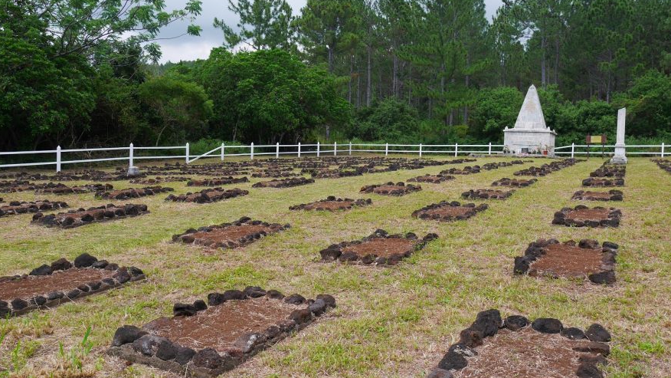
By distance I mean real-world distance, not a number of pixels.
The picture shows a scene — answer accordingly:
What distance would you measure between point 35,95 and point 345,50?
1640 inches

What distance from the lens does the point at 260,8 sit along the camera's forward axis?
189 ft

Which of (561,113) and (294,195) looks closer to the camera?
(294,195)

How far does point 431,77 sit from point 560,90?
15597 mm

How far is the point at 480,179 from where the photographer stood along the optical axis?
19139mm

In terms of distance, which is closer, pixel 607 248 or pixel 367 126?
pixel 607 248

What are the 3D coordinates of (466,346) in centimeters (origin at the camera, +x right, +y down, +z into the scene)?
(101, 122, 393)

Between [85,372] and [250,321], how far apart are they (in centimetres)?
139

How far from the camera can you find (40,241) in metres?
8.33

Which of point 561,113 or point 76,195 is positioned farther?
point 561,113

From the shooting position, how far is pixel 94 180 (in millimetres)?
18758

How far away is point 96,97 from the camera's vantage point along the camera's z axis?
2640 centimetres

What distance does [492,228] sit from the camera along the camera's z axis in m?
9.28

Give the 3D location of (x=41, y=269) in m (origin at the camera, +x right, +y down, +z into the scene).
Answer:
(-3.46, 0.95, 6.13)

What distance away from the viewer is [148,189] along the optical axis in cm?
1500

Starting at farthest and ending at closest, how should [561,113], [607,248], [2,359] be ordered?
[561,113], [607,248], [2,359]

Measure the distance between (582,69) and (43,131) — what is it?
182ft

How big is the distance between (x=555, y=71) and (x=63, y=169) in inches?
1989

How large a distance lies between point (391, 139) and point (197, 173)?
30.8 metres

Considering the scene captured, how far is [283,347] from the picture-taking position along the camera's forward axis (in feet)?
13.7

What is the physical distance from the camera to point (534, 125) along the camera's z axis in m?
38.8

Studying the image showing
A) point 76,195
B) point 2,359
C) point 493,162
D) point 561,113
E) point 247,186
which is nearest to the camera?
point 2,359

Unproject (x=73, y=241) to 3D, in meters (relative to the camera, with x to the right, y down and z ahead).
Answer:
(-4.21, 0.85, 8.37)
